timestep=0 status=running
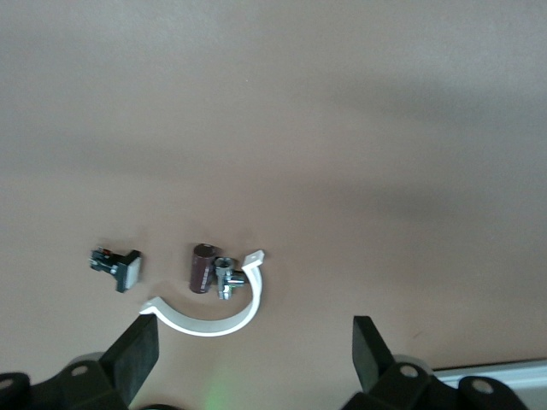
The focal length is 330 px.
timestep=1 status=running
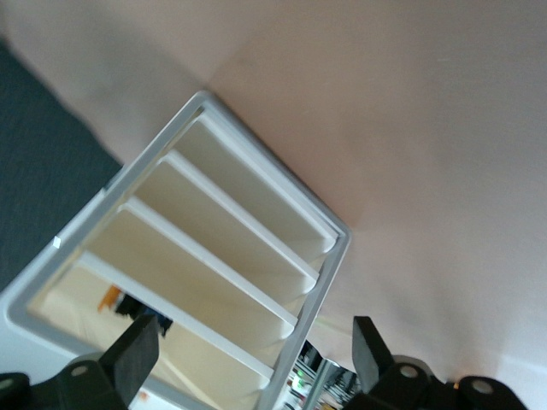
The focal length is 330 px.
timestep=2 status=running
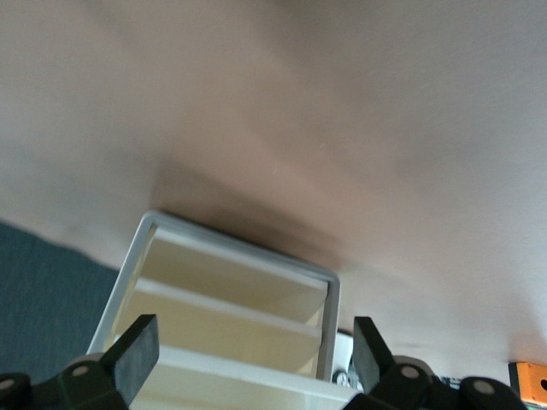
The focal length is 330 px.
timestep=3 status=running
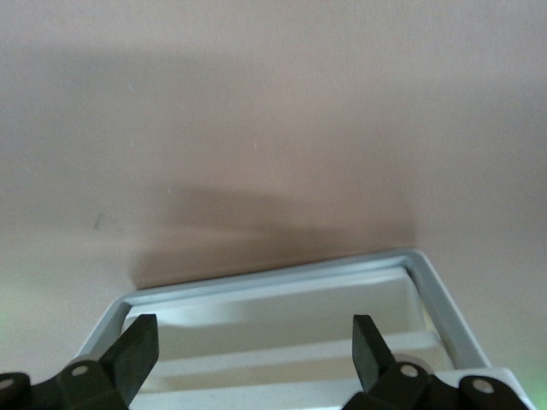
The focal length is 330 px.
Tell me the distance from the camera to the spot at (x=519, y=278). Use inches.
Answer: 11.3 inches
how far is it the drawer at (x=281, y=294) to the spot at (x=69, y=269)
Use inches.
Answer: 8.2 inches
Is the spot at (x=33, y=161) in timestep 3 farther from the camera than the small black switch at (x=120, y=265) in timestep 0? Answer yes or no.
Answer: No
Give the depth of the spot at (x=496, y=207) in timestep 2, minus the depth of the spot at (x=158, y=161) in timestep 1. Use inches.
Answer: -3.6 inches
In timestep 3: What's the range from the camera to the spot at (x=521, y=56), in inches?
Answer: 8.0 inches
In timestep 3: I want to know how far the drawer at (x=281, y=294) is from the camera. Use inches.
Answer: 11.1 inches
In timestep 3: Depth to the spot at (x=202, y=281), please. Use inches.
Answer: 12.1 inches
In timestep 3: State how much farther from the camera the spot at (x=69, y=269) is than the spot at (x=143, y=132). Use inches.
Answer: 2.8 inches
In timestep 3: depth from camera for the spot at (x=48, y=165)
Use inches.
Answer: 10.4 inches
